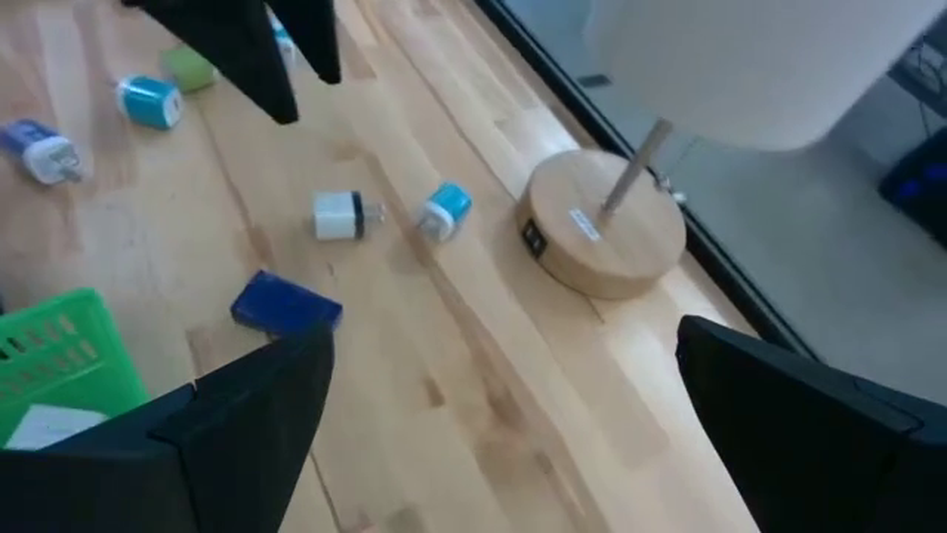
Input: Estimate the distance from the fingertips to the blue block.
A) 23.8 centimeters B) 38.8 centimeters C) 63.3 centimeters D) 103.4 centimeters
Output: A) 23.8 centimeters
